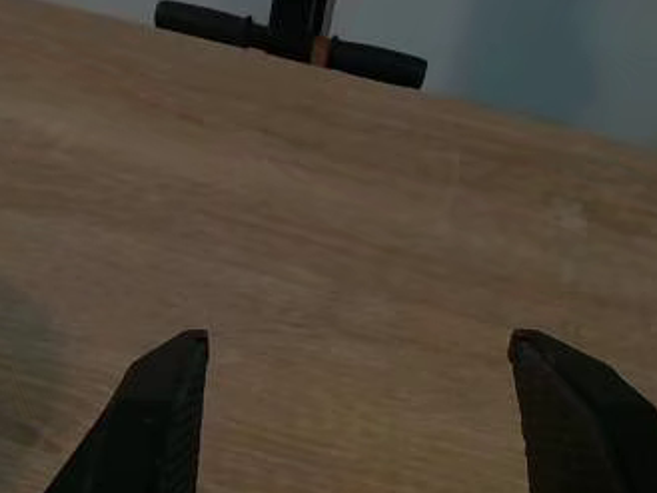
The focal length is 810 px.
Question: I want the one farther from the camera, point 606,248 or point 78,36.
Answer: Point 78,36

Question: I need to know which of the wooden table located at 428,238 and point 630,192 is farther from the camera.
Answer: Point 630,192

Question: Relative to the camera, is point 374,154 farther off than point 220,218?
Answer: Yes

